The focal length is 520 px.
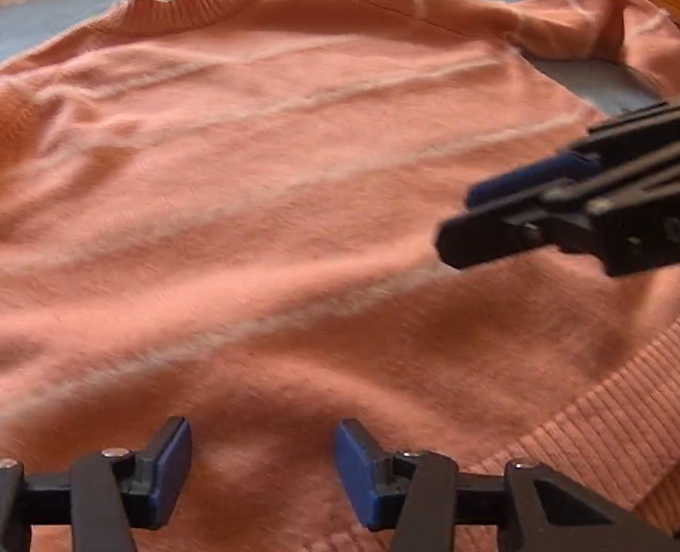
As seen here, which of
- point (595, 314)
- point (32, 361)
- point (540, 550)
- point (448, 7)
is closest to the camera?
point (540, 550)

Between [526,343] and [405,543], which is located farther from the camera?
[526,343]

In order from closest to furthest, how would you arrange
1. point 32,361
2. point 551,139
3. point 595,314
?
point 32,361 → point 595,314 → point 551,139

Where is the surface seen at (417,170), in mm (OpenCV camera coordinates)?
(45, -60, 288)

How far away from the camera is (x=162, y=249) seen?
0.739 feet

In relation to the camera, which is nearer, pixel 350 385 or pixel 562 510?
pixel 562 510

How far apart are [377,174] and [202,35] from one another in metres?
0.252

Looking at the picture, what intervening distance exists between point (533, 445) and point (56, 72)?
0.406 meters

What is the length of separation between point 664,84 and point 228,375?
53.2cm

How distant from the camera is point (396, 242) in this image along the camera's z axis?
9.57 inches

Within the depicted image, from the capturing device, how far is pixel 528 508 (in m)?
0.079

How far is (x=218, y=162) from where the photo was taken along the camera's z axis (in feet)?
0.910

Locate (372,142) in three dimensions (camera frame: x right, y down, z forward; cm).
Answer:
(2.1, -8.0, 30.5)

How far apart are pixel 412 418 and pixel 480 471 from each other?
3.2 centimetres

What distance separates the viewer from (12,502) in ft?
0.226

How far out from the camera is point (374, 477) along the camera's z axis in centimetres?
10.3

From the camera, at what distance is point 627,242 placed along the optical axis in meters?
0.123

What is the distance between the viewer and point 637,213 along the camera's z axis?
0.391 feet

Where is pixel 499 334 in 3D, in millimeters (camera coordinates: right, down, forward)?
(70, 24, 215)

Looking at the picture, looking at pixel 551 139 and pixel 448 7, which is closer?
pixel 551 139

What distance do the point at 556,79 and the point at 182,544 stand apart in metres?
0.487

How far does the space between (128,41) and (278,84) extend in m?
0.166

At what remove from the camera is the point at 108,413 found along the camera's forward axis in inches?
6.42
